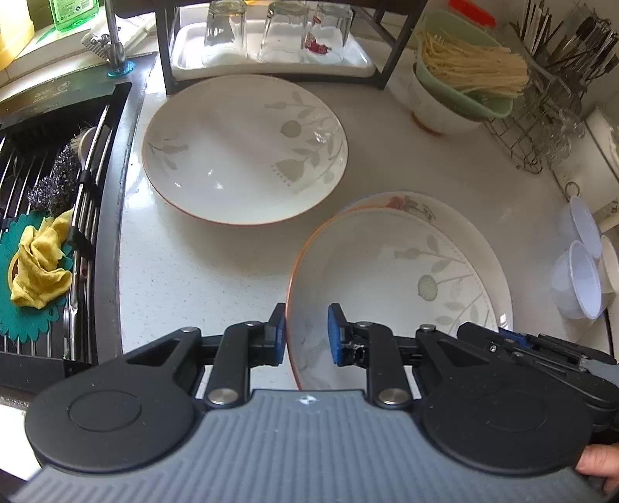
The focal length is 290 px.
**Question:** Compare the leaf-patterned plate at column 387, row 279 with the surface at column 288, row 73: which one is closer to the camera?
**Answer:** leaf-patterned plate at column 387, row 279

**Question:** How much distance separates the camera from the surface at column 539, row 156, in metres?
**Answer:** 0.431

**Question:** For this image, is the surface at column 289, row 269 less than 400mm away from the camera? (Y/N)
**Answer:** Y

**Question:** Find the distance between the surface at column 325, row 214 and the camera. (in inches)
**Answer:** 10.4

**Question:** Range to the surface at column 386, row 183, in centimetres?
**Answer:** 29.5

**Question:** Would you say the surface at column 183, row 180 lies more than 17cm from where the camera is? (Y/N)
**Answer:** Y

